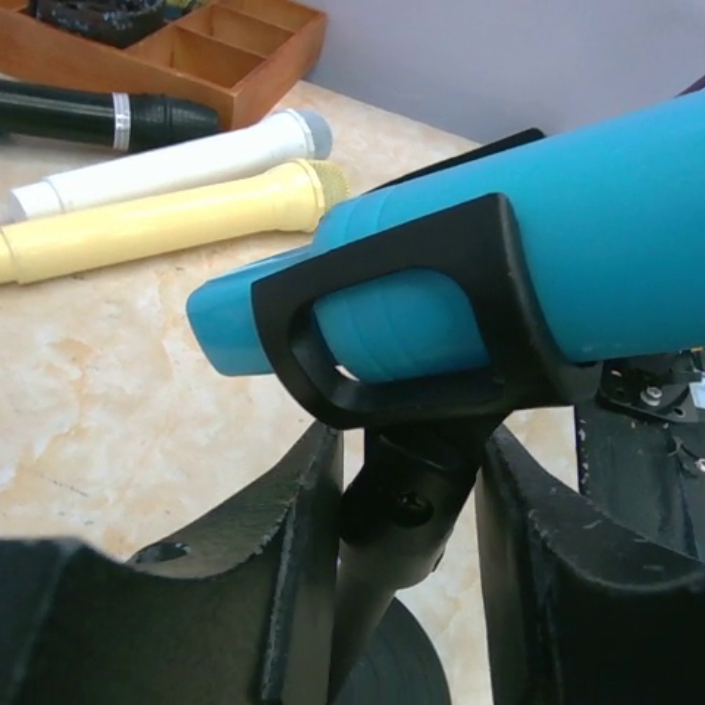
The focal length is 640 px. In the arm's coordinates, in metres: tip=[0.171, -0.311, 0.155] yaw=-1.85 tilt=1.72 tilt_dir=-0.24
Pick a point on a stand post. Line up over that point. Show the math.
Stand post: at (401, 538)
Going straight down, the gripper lands at: (313, 679)
Gap right in the picture ≈ -0.003 m
Gap up in the picture ≈ -0.031 m, after correcting for the viewing angle (in raw pixels, the point is above the landing spot)
Picture right, in the arm's axes = (cos(yaw), sin(yaw)) = (cos(-1.85), sin(-1.85)) = (-0.276, -0.961)
Picture up, in the arm's axes = (-sin(yaw), cos(yaw)) = (0.961, -0.276)
Move = gap right × picture right + gap up × picture up = -0.003 × (-0.276, -0.961) + (-0.031) × (0.961, -0.276) = (-0.029, 0.011) m
New position = tip + move = (0.171, -0.311) + (-0.029, 0.011) = (0.142, -0.300) m
Length of the move = √((-0.029)² + 0.011²) = 0.031 m
Lined up already (within 0.02 m)? 0.031 ≥ 0.02, so no
